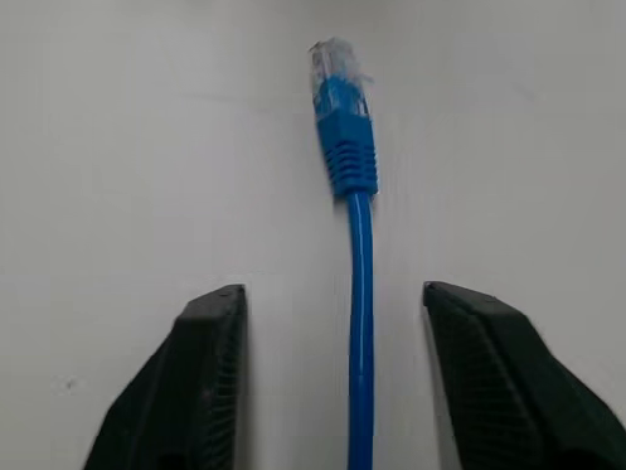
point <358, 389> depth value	94 mm
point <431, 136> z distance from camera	128 mm
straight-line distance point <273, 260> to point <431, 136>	52 mm
